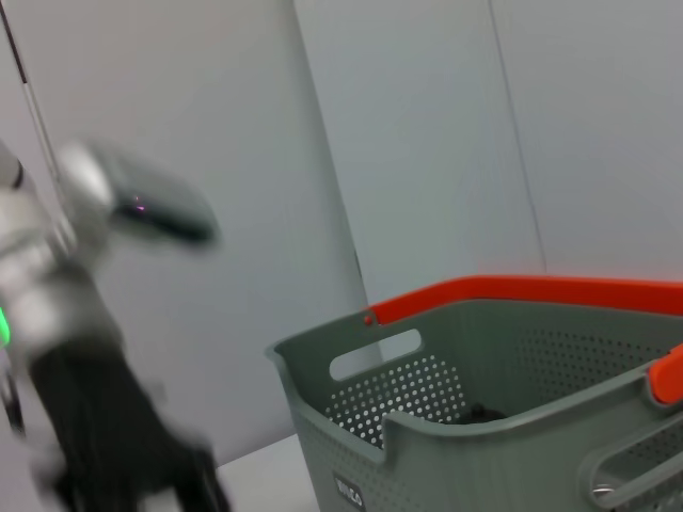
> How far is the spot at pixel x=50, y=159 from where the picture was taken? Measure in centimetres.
78.6 centimetres.
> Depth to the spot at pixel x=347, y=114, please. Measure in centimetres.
87.8 centimetres.
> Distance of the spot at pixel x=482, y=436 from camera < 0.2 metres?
No.
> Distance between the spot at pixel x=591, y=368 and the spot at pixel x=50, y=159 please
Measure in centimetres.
64.9 centimetres.
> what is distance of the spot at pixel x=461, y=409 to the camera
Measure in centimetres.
72.5 centimetres.
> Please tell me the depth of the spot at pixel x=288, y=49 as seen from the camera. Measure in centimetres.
91.0 centimetres.
